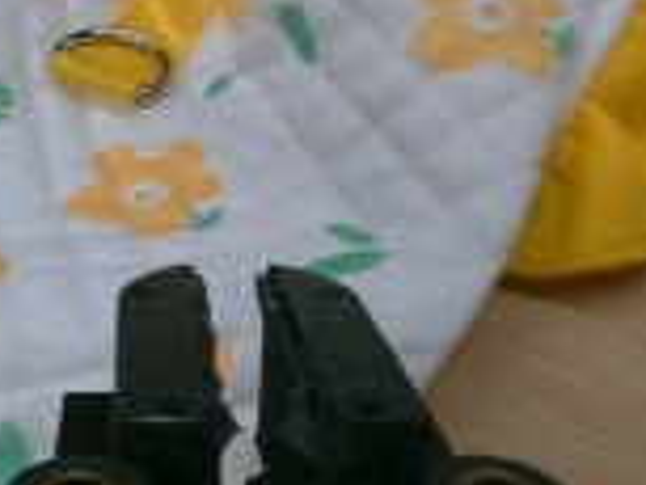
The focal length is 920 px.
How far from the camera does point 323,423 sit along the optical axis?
7.9 cm

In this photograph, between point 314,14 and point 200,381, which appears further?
point 314,14

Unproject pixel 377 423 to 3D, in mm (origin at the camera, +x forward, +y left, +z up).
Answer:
(75, -4, -15)

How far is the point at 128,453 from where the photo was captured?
0.074m

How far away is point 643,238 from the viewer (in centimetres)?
16.3

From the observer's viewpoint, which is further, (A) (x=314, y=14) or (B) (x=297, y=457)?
(A) (x=314, y=14)

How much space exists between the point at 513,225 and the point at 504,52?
0.099 ft

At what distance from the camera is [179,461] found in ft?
0.246

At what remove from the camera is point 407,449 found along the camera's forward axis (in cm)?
7.6

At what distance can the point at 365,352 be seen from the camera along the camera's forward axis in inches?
3.41

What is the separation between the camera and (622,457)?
0.148m

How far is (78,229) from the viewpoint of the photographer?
154 millimetres

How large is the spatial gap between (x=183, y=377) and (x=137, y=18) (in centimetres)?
13.4

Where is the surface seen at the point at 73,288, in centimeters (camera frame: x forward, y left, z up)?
(14.0, 3.9, -0.7)

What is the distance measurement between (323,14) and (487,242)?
0.180 ft

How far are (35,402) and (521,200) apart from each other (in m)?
0.081

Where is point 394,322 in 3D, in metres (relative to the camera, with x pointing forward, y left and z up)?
(0.138, -0.010, -0.012)

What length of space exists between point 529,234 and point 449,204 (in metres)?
0.019

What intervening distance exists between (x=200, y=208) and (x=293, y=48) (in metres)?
0.038

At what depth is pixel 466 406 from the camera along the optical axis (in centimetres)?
15.2
